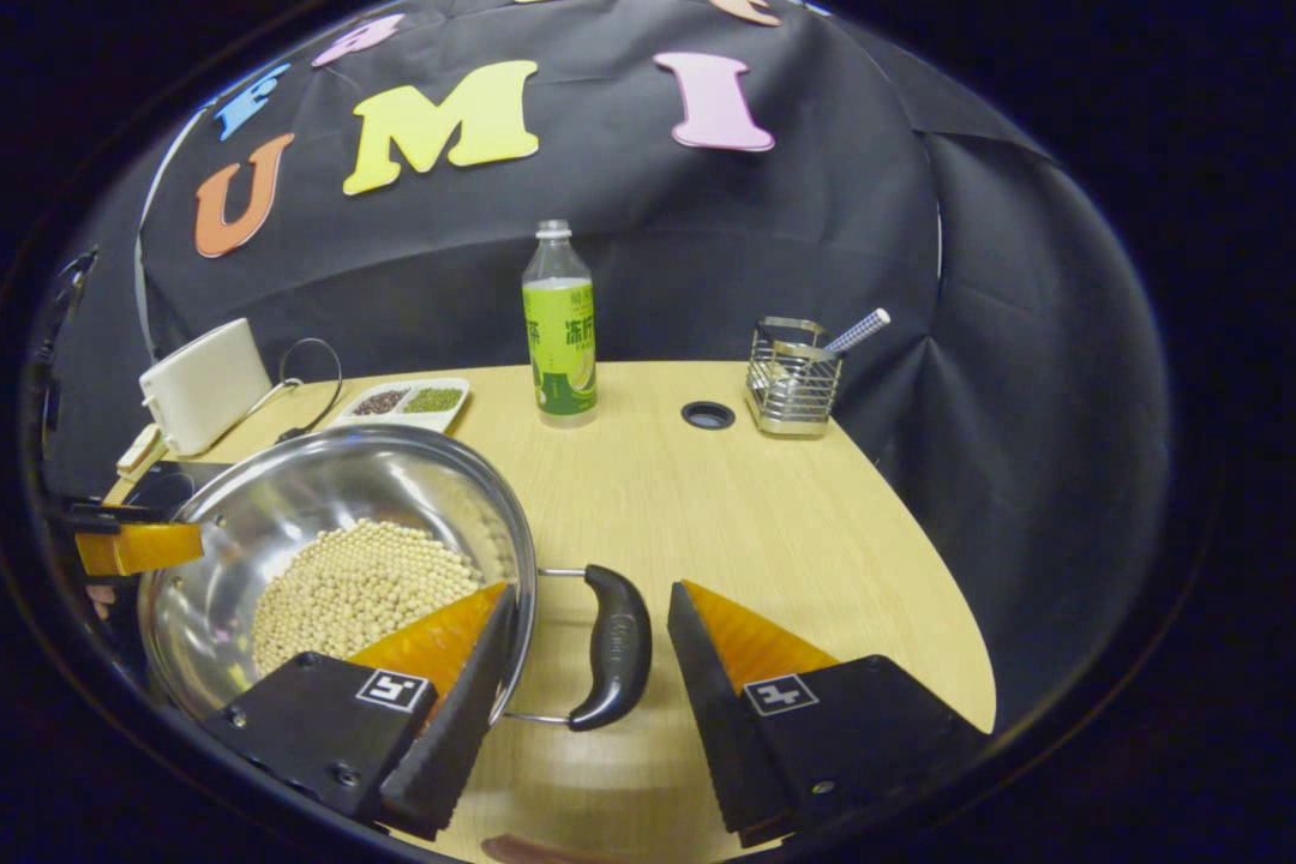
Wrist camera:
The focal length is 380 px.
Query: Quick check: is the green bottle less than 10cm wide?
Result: Yes.
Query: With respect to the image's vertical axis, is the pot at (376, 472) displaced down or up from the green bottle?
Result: Down.
